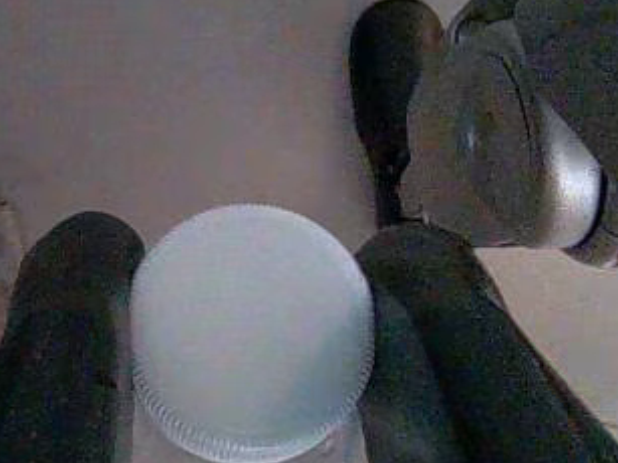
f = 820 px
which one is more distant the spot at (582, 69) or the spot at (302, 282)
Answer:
The spot at (582, 69).
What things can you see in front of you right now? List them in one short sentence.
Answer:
I can see a white ridged lid, dark gripper fingers, a grey and silver mechanical part and a plain pale surface.
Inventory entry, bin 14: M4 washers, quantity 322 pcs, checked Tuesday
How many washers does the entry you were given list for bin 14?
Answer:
The entry lists 322 pcs of M4 washers.
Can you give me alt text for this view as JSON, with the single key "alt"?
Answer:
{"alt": "A round white lid with a ridged edge between two dark gripper fingers, with a grey and silver mechanical part at the upper right"}
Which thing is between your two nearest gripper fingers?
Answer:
a round white ridged lid
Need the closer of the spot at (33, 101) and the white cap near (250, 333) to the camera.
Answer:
The white cap near (250, 333).
